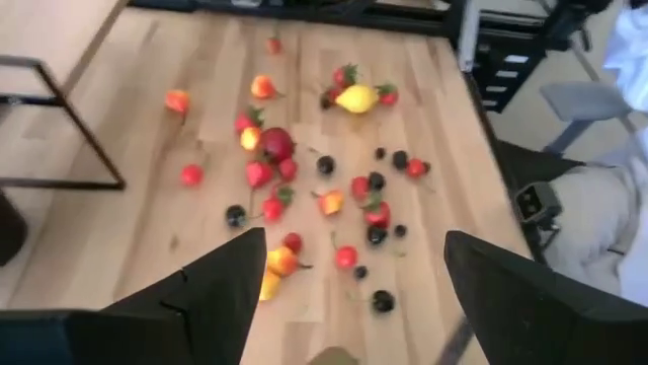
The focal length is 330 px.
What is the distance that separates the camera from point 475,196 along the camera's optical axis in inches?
18.49

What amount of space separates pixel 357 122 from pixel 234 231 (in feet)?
0.843

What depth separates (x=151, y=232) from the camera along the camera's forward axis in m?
0.378

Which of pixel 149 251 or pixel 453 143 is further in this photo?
pixel 453 143

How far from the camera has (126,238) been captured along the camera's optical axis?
0.370 metres

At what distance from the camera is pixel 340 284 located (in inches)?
14.71

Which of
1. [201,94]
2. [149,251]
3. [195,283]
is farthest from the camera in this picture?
[201,94]

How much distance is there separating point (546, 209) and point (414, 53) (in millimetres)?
373

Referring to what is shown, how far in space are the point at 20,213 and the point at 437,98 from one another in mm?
615

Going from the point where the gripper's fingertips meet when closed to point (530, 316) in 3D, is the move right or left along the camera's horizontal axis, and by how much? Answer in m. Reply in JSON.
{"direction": "right", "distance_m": 0.033}

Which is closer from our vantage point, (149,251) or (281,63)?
(149,251)

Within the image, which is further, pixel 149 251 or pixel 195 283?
pixel 149 251

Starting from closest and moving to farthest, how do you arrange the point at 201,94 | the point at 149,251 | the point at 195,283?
the point at 195,283
the point at 149,251
the point at 201,94

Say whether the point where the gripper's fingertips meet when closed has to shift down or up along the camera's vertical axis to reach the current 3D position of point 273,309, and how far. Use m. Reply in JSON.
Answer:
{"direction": "down", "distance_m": 0.113}

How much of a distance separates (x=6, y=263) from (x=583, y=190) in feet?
2.628

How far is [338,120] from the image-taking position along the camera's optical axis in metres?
0.519

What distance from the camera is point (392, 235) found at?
0.417 m

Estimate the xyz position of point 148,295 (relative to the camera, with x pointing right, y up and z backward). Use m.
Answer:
(-0.035, -0.021, -0.064)

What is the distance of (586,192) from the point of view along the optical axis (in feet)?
1.790

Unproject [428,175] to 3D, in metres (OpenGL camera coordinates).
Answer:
(0.149, 0.014, -0.479)

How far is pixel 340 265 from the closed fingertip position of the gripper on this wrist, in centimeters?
28.5

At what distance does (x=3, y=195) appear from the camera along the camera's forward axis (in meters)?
0.319

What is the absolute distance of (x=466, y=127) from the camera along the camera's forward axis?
54.9 cm

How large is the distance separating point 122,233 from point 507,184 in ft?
1.735

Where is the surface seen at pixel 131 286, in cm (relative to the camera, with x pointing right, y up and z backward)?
(-20.7, -10.6, -34.3)

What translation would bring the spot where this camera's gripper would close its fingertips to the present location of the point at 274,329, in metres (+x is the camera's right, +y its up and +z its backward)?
(-0.064, -0.130, -0.230)

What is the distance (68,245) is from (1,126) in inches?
9.36
